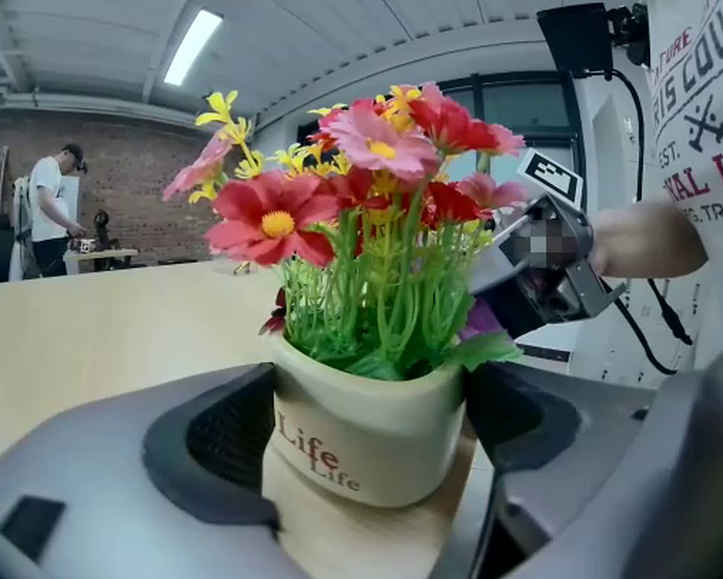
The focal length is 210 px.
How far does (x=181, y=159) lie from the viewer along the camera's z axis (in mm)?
2431

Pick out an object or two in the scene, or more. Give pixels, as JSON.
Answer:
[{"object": "flower pot", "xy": [358, 459]}]

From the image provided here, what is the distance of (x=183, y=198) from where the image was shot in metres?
2.646

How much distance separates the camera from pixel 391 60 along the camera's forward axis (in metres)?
1.472

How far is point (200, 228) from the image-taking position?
9.817 ft

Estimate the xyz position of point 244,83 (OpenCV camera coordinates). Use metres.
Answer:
(-1.638, -2.701, 1.916)

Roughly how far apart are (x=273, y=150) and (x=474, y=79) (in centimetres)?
298.4

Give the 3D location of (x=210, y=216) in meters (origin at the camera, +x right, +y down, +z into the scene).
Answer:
(-2.554, -1.160, 3.068)

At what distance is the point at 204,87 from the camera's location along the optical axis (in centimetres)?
180.7

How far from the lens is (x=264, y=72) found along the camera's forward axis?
5.749 ft

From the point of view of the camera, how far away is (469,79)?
4.707 ft

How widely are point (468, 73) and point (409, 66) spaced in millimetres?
619

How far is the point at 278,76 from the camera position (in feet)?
6.133
